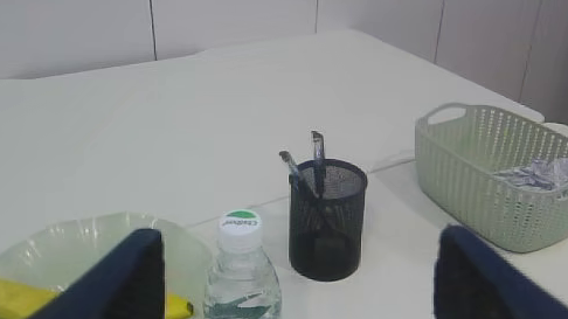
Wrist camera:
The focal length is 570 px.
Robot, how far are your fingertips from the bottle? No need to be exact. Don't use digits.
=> Twelve inches
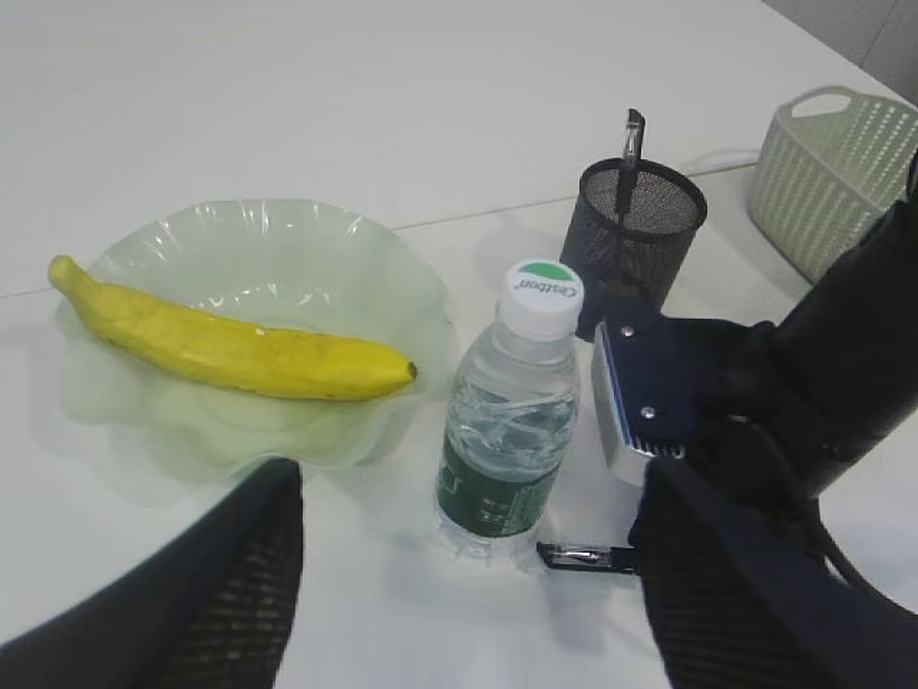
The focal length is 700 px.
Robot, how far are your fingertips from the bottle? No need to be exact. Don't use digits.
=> Seven inches
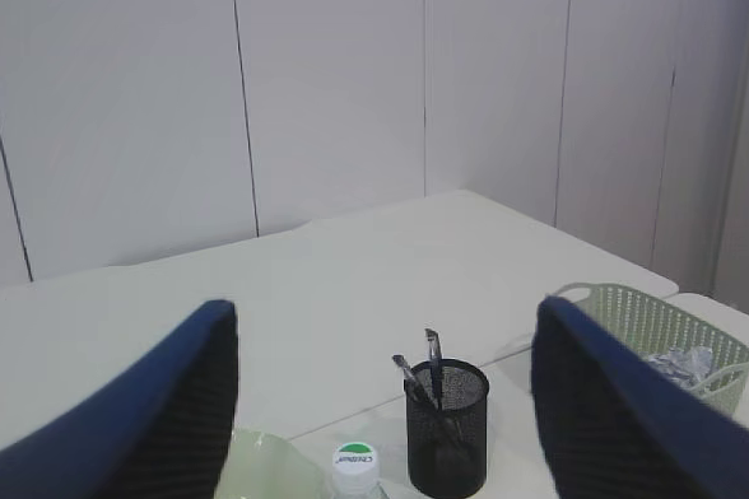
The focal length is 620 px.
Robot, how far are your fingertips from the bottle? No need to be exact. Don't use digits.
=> Thirteen inches
